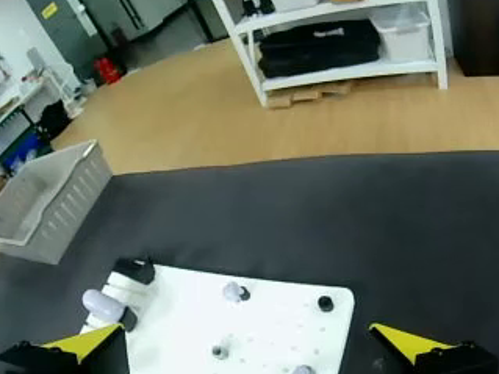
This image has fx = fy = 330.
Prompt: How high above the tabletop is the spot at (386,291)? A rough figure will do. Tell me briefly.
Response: Its height is 0 cm.

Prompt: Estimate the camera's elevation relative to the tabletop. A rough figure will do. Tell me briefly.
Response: It's 26 cm up.

